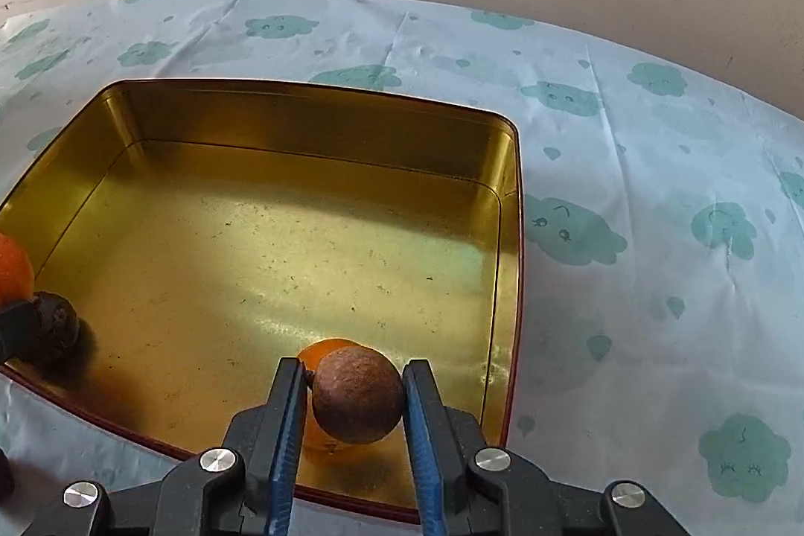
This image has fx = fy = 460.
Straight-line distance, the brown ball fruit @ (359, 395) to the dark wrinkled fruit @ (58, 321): 15.3 centimetres.
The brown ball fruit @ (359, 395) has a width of 2.2 centimetres.
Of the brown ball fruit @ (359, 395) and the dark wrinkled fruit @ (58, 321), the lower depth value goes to the brown ball fruit.
